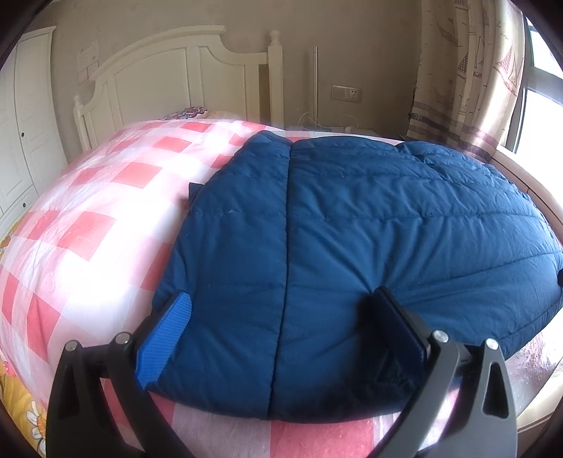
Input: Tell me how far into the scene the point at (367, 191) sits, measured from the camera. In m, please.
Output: ~0.153 m
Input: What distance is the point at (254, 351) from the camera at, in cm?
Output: ~8.9 cm
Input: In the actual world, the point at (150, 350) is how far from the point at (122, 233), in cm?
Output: ~16.0 cm
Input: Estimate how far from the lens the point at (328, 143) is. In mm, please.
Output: ~245 mm
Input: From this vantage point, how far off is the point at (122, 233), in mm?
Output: ~174 mm
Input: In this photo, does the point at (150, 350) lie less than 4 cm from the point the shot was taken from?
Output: no
